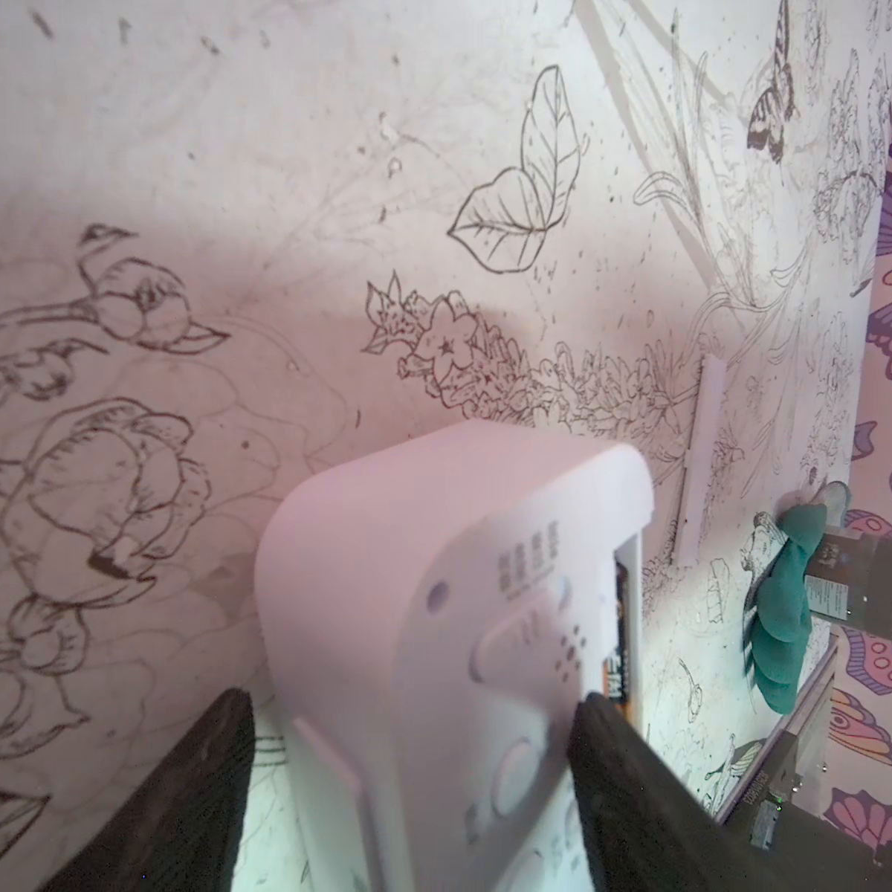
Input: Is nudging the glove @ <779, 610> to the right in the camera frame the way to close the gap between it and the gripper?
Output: no
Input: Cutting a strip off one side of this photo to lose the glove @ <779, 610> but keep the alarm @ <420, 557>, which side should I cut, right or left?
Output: right
